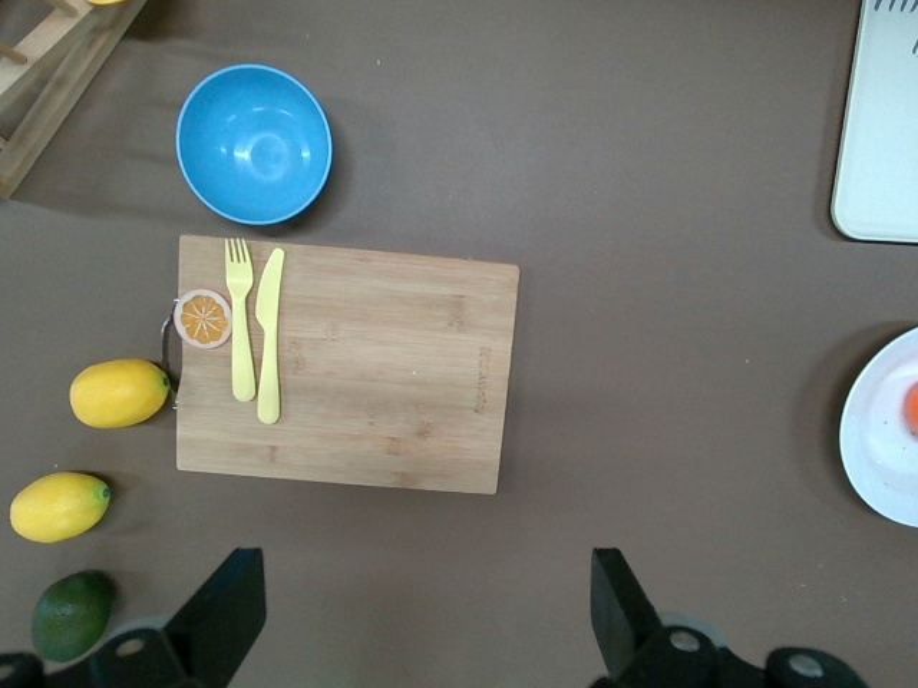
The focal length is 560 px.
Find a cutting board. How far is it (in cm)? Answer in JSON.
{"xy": [396, 340], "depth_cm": 55.1}
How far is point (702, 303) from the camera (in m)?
0.570
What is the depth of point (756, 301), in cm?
57.2
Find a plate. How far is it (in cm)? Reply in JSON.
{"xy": [878, 440], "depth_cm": 59.7}
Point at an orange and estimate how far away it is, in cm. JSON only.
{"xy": [202, 318], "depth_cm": 53.8}
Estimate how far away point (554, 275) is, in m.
0.560
